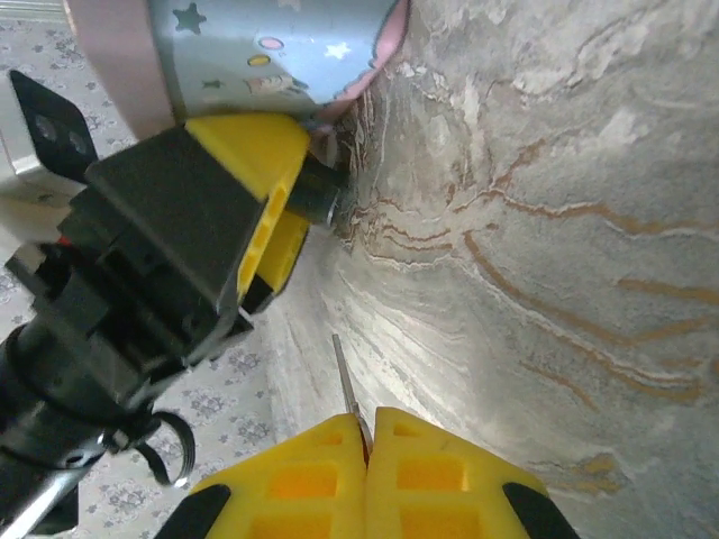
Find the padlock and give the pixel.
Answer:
(322, 194)

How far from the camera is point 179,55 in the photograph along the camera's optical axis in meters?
0.109

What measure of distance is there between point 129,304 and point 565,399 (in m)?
0.111

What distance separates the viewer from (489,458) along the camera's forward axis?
2.77 inches

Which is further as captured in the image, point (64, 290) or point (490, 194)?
point (64, 290)

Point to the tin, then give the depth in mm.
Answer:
(271, 46), 111 mm

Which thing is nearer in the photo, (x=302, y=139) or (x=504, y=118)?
(x=504, y=118)

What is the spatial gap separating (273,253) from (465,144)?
10.6 cm

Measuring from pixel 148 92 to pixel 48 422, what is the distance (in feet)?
0.330

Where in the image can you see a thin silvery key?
(345,376)

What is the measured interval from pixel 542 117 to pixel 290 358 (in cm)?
35.0

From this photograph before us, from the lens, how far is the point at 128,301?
12.2 centimetres

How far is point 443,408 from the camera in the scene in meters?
0.117

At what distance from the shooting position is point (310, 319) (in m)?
0.279

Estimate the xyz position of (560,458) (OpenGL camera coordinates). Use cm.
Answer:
(3.5, -3.3, -7.6)

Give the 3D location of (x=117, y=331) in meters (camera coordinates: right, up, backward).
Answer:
(-0.069, -0.018, -0.123)

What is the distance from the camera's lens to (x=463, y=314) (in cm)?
10.1

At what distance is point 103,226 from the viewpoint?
11.8cm

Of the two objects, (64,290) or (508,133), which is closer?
(508,133)

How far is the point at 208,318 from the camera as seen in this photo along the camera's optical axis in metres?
0.121
